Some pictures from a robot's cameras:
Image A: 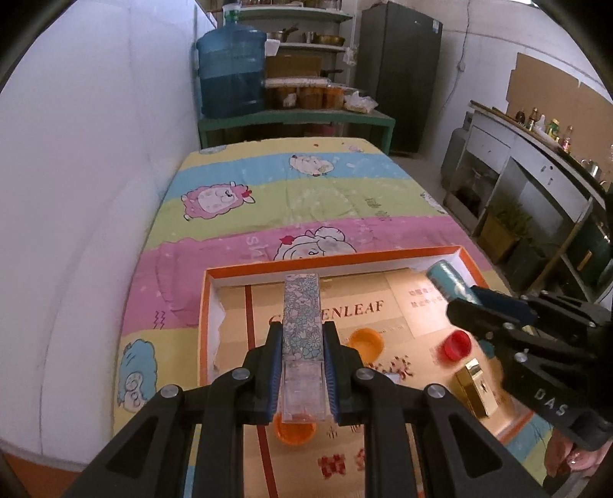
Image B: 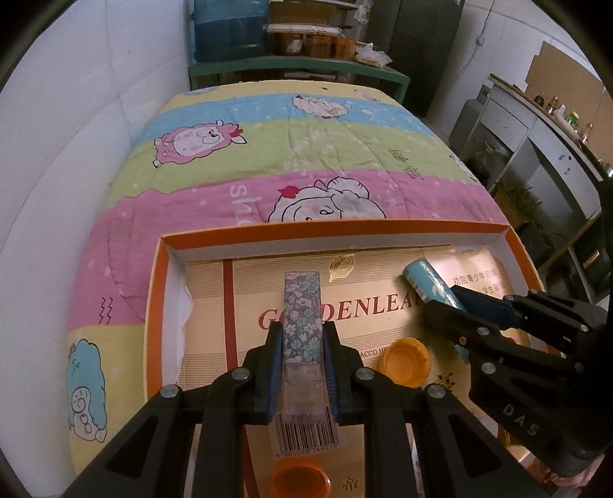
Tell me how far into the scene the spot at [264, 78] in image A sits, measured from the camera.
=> 70.4 centimeters.
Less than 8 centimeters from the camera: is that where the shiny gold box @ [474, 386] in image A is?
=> Nope.
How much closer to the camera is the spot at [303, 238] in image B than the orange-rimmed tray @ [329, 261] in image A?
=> 8.7 centimeters.
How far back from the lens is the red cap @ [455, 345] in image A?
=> 18.5 centimeters.
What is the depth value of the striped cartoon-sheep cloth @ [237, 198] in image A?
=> 35.0 centimeters.
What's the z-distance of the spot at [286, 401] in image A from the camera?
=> 9.6 centimeters.
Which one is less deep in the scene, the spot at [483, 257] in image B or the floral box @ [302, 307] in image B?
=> The floral box @ [302, 307] in image B.
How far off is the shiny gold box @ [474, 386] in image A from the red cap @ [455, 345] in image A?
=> 4.7 centimeters.
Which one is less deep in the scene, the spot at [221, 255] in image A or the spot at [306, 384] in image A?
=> The spot at [306, 384] in image A.
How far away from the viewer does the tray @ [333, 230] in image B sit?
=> 14.3 centimeters.
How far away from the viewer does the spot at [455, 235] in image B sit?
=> 16.8 centimeters.
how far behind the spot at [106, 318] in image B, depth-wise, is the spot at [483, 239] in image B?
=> 5.9 centimeters.
